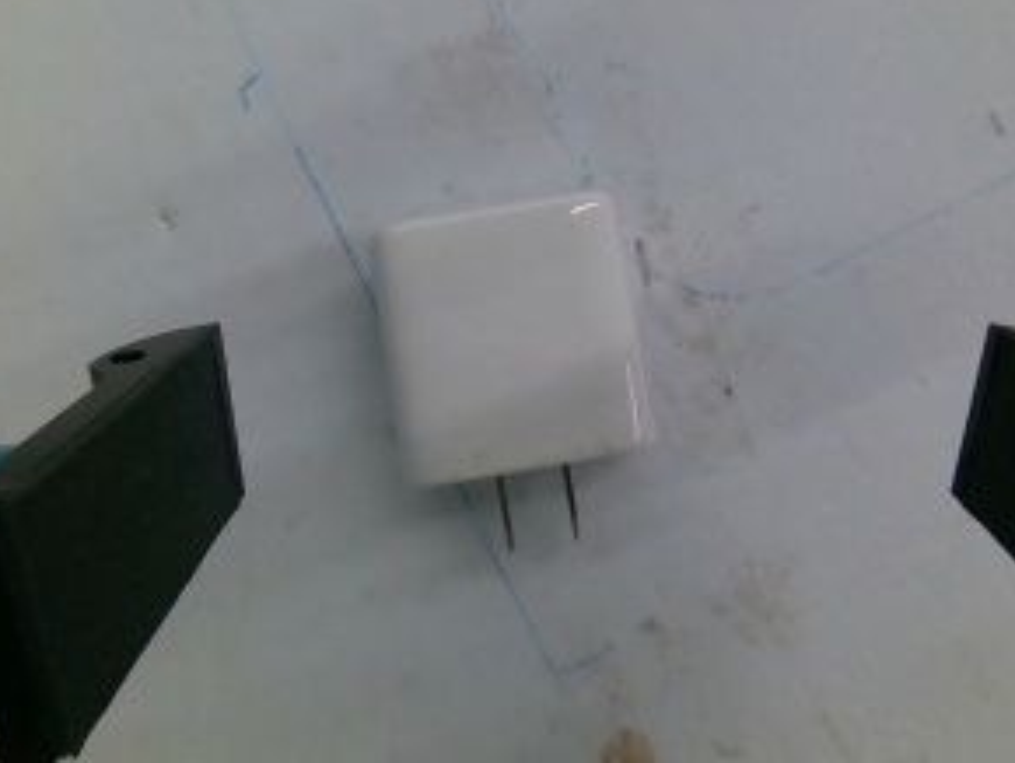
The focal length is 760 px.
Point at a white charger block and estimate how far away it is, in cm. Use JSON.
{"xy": [505, 302], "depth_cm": 14.3}
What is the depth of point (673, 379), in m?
0.165
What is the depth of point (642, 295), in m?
0.167
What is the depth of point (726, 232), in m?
0.169
